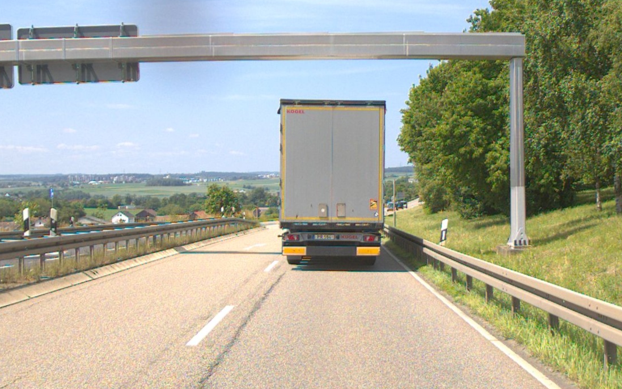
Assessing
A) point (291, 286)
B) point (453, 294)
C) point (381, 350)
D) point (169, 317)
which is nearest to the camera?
point (381, 350)

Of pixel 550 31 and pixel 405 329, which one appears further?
pixel 550 31

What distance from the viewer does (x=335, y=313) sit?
531 inches

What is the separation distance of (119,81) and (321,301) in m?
17.2

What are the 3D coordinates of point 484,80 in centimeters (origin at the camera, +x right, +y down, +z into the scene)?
(867, -543, 4554)

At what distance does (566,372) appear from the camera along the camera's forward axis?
8452 millimetres

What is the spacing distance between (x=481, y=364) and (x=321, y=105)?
1306 centimetres

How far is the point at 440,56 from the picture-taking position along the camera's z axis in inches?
1104

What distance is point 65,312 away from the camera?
13.7 metres

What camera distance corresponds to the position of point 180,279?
64.9 feet

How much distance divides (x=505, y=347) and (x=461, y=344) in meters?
0.56

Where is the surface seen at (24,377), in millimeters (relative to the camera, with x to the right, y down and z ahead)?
(-2639, 1611, 8510)

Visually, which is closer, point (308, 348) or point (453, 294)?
point (308, 348)

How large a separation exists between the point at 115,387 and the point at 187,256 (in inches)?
834

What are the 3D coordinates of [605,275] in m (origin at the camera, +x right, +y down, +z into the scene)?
(5.97, 1.57, 18.38)

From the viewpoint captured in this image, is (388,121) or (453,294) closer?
(453,294)

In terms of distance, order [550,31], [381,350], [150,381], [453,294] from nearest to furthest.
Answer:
[150,381], [381,350], [453,294], [550,31]

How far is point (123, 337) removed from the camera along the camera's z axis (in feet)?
36.0

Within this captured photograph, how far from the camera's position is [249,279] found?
19708mm

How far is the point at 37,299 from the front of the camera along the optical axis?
15.7 metres

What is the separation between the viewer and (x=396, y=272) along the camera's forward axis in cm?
2202

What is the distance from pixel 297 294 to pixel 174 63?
588 inches

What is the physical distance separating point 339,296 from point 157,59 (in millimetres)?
14785
